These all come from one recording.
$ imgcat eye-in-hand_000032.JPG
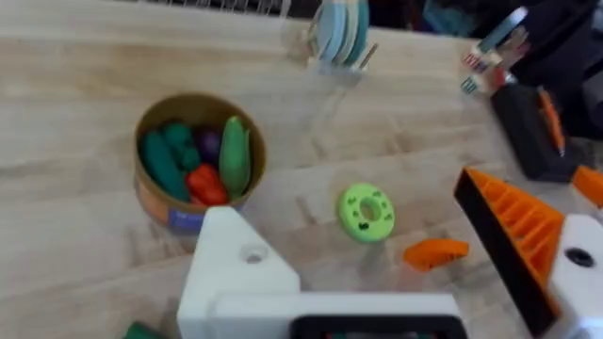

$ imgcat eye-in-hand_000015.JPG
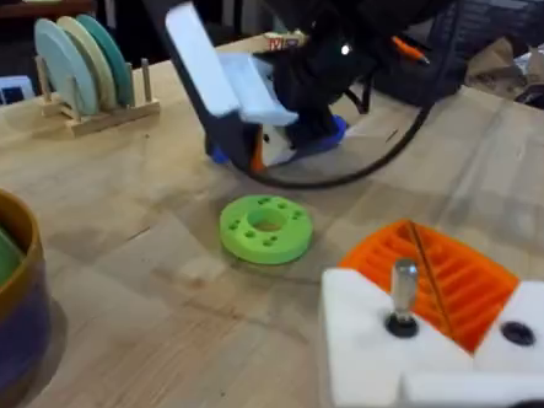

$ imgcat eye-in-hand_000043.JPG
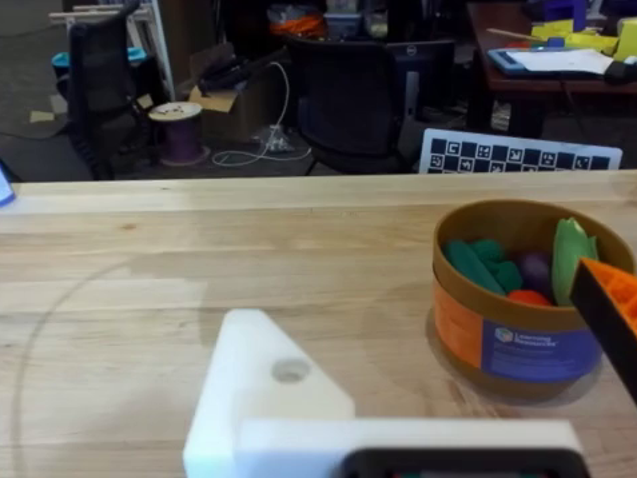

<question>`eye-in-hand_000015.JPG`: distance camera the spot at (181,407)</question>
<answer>approximately 0.291 m</answer>
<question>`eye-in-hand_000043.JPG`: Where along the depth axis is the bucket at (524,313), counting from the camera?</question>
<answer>approximately 0.286 m</answer>
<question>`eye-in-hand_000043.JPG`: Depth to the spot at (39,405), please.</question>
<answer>approximately 0.369 m</answer>
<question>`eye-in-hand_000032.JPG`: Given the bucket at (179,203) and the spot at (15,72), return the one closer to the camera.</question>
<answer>the bucket at (179,203)</answer>
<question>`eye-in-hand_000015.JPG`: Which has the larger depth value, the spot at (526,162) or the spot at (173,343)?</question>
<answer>the spot at (526,162)</answer>
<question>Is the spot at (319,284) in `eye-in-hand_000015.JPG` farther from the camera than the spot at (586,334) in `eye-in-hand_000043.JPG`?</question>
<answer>yep</answer>
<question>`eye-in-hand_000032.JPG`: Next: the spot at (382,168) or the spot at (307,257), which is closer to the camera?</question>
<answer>the spot at (307,257)</answer>
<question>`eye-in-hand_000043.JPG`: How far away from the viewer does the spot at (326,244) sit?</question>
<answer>approximately 0.531 m</answer>
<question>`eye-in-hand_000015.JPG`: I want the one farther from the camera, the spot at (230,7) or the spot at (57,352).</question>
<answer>the spot at (230,7)</answer>
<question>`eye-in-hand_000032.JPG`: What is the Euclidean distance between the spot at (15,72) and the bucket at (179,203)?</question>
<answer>approximately 0.311 m</answer>
